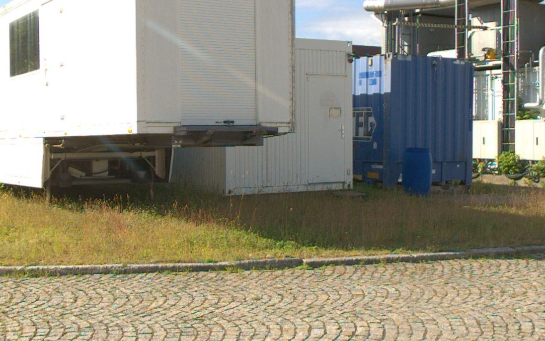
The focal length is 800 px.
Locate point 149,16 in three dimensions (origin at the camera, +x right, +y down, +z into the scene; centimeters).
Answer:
(-156, -187, 1006)

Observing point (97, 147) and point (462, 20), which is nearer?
point (97, 147)

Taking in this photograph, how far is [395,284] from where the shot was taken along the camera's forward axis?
325 inches

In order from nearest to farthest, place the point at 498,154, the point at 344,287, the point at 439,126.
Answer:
1. the point at 344,287
2. the point at 439,126
3. the point at 498,154

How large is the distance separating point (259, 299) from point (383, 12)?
19.1 metres

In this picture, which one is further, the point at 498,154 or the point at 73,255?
the point at 498,154

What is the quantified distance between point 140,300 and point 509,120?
53.8 ft

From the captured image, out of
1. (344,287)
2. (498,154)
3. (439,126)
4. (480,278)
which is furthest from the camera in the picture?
(498,154)

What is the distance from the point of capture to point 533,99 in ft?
71.5

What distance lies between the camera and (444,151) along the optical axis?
1787 cm

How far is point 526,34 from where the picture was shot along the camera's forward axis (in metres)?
22.7

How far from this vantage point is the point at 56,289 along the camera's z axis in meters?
7.95

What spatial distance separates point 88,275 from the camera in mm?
8773

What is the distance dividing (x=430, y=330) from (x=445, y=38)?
66.1 ft

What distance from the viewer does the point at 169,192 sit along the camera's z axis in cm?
1516

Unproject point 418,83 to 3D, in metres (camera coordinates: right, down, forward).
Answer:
(3.09, -1.76, 17.32)

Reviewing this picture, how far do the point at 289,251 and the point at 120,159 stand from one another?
226 inches

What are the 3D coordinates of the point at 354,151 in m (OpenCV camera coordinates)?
(1.79, -0.40, 17.74)

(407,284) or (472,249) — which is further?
(472,249)

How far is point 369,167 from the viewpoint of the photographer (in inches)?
689

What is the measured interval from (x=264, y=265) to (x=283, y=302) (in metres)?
1.84

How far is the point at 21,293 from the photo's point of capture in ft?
25.4

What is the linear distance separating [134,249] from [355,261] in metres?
2.63
